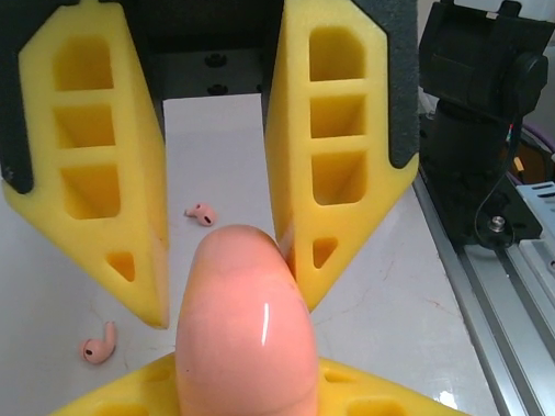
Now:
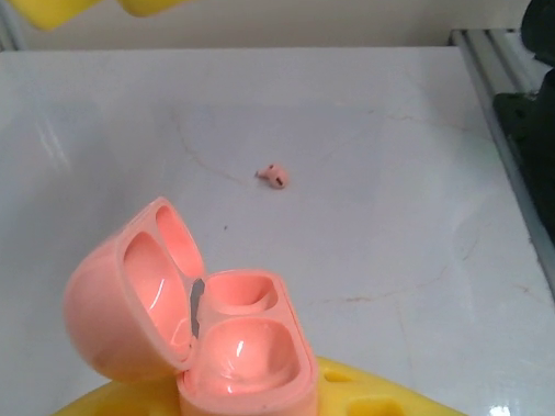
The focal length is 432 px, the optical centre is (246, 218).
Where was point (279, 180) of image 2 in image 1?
[207, 218]
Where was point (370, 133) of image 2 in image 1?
hidden
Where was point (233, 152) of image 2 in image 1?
hidden
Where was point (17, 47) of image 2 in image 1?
out of view
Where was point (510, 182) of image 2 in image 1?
[419, 201]
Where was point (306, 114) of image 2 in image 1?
[231, 146]
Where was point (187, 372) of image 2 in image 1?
moved
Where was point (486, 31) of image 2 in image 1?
hidden
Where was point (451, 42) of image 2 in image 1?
hidden
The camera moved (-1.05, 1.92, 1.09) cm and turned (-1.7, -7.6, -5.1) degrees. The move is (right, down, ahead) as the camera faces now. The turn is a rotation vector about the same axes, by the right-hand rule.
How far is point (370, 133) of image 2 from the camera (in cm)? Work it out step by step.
In image 1: hidden, so can't triangulate
Estimated depth ≈ 42.2 cm
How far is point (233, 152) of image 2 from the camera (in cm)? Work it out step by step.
In image 1: hidden, so can't triangulate
Estimated depth ≈ 42.1 cm
